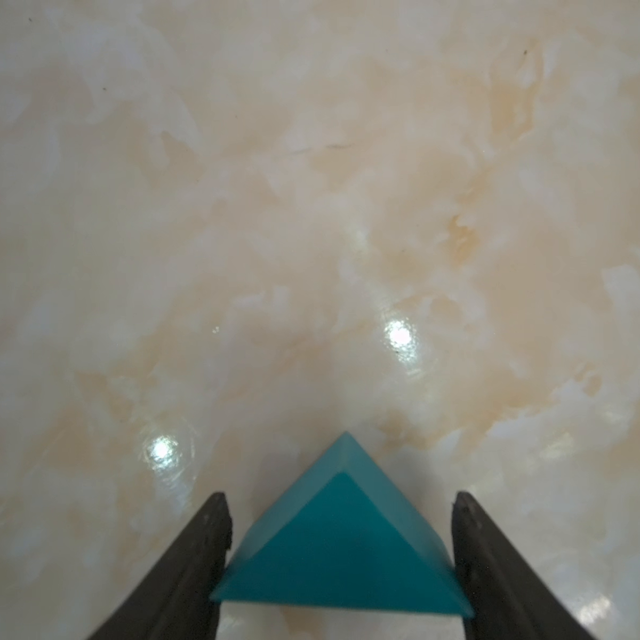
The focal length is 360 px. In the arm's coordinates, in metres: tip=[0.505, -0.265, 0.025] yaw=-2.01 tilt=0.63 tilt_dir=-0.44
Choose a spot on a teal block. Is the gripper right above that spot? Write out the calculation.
Teal block: pixel (342, 545)
Going straight down, the gripper lands at: (343, 514)
Error right in the picture ≈ 0.000 m
Error up in the picture ≈ 0.002 m
Picture right, in the arm's axes = (cos(yaw), sin(yaw)) = (cos(-2.01), sin(-2.01)) = (-0.425, -0.905)
Picture up, in the arm's axes = (-sin(yaw), cos(yaw)) = (0.905, -0.425)
Move = error right * picture right + error up * picture up = 0.000 * (-0.425, -0.905) + 0.002 * (0.905, -0.425) = (0.002, -0.001) m
Goal = tip + move = (0.505, -0.265) + (0.002, -0.001) = (0.507, -0.266) m
Length of the move = sqrt(0.002^2 + (-0.001)^2) = 0.002 m
Lined up (within 0.02 m)? 0.002 < 0.02, so yes
